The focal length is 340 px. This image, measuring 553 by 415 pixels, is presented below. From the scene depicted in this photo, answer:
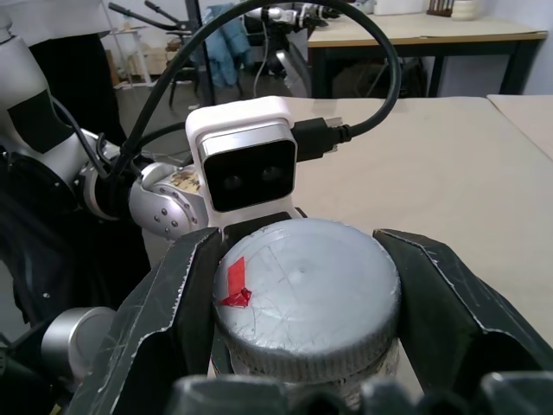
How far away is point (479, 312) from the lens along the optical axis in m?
0.061

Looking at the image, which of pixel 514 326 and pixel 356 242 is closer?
pixel 514 326

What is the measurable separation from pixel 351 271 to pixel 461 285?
0.085 ft

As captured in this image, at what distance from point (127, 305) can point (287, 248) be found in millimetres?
43

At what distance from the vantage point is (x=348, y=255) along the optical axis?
0.292 feet

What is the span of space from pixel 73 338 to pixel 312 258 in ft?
1.048

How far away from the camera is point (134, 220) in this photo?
0.967 ft

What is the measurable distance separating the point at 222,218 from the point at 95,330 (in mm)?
262

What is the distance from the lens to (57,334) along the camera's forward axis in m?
0.314

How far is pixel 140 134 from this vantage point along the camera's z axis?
0.675 ft

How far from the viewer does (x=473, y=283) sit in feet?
0.216

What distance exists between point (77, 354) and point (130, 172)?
18.4 cm

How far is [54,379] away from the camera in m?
0.316

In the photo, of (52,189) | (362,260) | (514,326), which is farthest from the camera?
(52,189)

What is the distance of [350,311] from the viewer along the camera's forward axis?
76 mm

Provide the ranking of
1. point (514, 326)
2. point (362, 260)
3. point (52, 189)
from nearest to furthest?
point (514, 326), point (362, 260), point (52, 189)

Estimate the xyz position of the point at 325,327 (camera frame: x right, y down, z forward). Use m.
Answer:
(0.011, 0.026, 0.074)

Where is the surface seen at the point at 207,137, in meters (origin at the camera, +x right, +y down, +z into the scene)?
(-0.026, -0.029, 0.139)

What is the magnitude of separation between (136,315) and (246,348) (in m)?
0.025

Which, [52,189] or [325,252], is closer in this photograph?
[325,252]

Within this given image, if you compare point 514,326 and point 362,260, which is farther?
point 362,260

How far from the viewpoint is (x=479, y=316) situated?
2.37 inches

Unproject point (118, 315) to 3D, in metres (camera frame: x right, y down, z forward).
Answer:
(-0.028, 0.020, 0.062)
